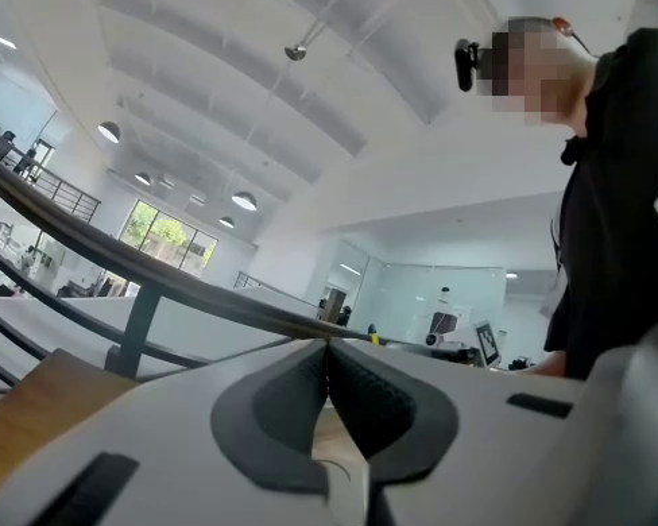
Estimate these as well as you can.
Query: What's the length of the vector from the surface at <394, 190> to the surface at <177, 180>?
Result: approx. 6.03 metres
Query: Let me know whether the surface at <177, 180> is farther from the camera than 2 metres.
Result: yes
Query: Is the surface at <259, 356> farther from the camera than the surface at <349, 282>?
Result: no
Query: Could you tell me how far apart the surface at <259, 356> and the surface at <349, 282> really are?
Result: approx. 4.23 metres
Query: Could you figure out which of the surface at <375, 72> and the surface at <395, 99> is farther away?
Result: the surface at <395, 99>
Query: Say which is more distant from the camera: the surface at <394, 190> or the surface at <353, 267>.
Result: the surface at <353, 267>
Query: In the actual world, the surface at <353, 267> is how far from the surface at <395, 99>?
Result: approx. 3.14 metres
